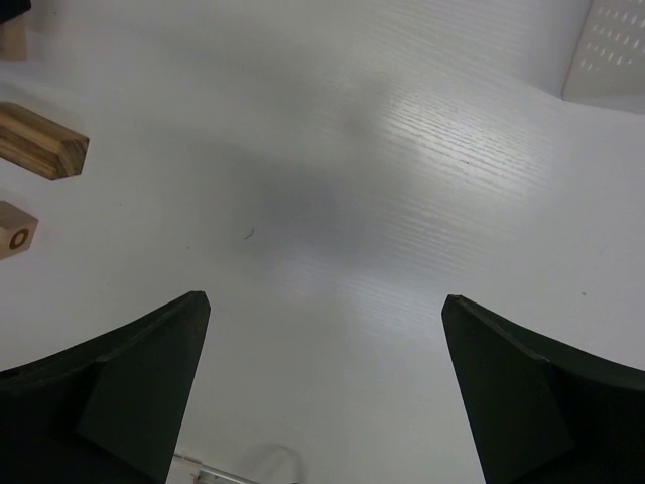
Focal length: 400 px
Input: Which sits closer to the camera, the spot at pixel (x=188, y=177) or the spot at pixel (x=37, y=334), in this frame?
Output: The spot at pixel (x=188, y=177).
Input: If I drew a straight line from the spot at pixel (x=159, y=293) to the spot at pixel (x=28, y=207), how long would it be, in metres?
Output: 0.120 m.
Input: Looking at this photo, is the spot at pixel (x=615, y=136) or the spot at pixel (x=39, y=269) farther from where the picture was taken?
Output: The spot at pixel (x=39, y=269).
